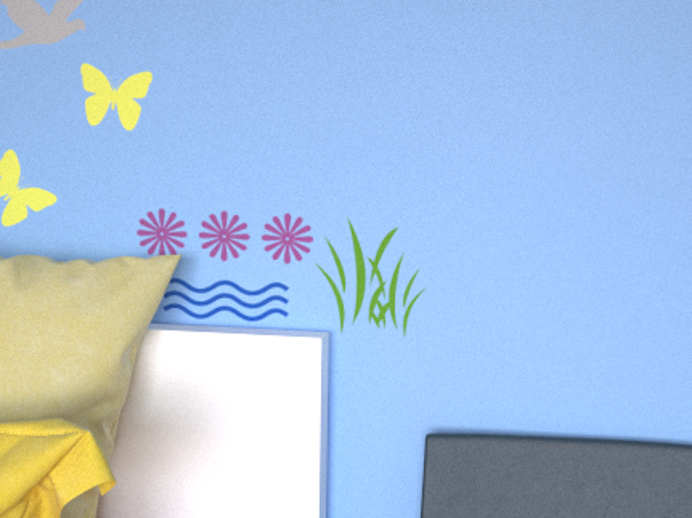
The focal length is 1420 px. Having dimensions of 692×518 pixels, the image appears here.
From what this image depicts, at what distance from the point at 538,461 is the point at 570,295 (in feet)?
0.80

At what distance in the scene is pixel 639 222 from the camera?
2020 millimetres

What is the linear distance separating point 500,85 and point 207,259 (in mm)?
506

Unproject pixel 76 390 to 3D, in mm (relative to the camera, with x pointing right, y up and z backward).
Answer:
(-359, -176, -1901)

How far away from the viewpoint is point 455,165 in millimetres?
2062

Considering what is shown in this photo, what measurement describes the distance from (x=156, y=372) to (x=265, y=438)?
19 centimetres

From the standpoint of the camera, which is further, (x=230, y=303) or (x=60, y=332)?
(x=230, y=303)

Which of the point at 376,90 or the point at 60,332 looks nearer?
the point at 60,332

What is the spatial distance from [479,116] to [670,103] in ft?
0.88

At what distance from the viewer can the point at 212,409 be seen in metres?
2.08

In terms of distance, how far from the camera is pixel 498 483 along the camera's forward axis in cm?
203

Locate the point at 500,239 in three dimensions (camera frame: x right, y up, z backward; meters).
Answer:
(0.22, 0.03, -2.06)

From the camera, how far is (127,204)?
2163 mm

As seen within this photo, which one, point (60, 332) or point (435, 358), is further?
point (435, 358)

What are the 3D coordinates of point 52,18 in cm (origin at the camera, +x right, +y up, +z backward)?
(-44, 36, -215)

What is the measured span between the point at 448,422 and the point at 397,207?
1.08ft

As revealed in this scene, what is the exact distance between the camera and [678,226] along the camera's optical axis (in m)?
2.01

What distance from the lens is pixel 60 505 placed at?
1.60 meters

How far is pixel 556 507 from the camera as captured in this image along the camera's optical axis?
2.02 m

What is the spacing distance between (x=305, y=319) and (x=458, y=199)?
29 cm

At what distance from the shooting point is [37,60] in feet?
7.09
